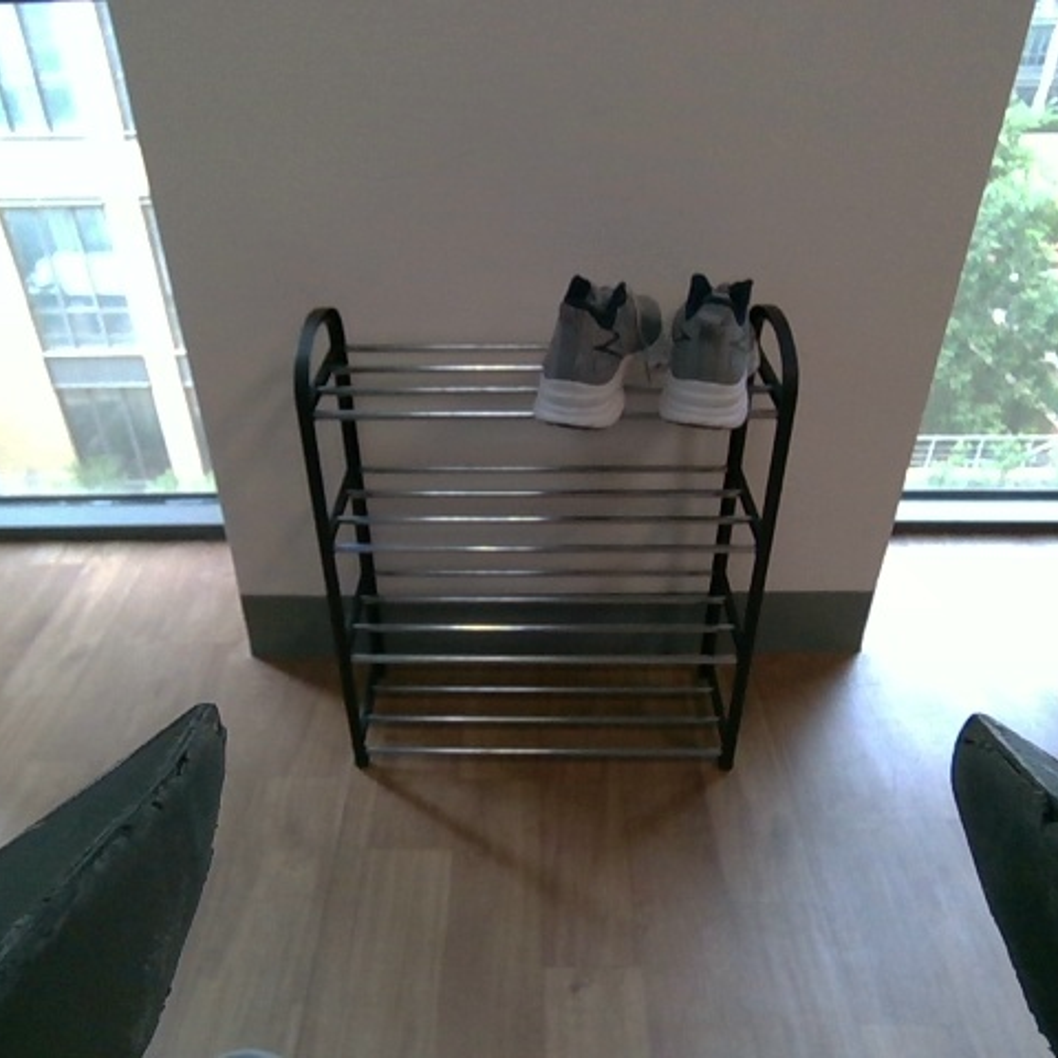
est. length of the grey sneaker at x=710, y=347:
0.125 metres
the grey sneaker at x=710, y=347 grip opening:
0.073 metres
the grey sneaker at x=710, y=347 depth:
0.799 metres
